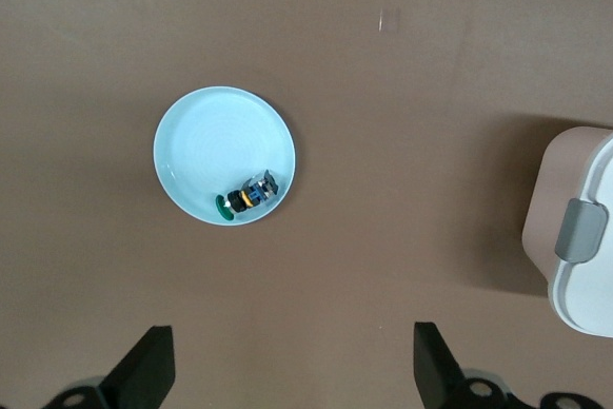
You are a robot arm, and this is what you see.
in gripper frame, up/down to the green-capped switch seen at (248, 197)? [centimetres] up: 0.5
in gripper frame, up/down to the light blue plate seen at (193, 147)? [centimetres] up: 6.9
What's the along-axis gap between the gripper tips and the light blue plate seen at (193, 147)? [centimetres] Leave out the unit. 38.6
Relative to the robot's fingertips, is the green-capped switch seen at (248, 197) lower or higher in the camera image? higher
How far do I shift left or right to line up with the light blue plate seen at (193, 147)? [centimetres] left: 16.2
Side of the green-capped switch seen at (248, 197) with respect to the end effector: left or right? left
